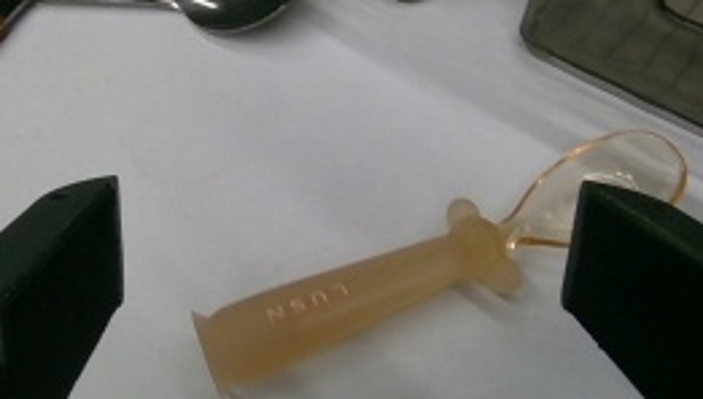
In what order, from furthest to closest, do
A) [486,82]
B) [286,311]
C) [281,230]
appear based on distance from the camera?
[486,82], [281,230], [286,311]

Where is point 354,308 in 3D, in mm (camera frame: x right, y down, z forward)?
(0, 25, 138)

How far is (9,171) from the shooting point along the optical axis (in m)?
0.17

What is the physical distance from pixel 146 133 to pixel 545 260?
123mm

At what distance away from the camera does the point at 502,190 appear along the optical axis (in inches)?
6.67

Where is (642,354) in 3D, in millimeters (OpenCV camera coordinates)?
(37, 20, 82)

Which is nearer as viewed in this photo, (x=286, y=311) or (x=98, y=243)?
(x=98, y=243)

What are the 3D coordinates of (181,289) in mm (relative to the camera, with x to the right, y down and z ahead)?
(-45, 24, 152)

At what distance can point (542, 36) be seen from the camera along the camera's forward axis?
0.19 metres

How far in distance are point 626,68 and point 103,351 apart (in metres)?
0.17

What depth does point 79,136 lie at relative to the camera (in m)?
0.18

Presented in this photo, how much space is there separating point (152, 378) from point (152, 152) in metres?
0.07

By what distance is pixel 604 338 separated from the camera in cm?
8.8

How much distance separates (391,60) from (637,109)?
0.251 ft

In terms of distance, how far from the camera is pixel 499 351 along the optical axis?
0.14m

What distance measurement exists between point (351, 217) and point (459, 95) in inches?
2.24

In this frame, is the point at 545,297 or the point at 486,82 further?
the point at 486,82

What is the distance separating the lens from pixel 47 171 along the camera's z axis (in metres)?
0.17

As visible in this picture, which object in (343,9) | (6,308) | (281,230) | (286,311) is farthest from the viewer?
(343,9)

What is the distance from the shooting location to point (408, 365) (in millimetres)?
142

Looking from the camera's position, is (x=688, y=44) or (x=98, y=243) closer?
(x=98, y=243)

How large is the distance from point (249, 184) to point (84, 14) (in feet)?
0.36

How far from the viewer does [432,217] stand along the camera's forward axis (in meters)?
0.17
